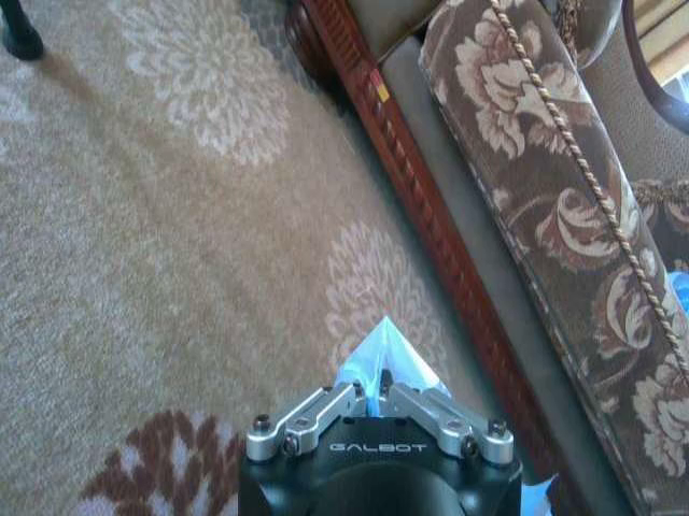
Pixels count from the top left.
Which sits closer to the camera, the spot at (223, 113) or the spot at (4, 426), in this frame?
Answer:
the spot at (4, 426)
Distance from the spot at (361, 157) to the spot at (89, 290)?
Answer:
67.1cm
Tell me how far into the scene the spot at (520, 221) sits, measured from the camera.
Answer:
67.0cm
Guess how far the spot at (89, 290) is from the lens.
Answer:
35.9cm
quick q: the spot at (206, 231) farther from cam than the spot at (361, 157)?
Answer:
nope
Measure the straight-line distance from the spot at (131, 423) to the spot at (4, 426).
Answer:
9.3cm
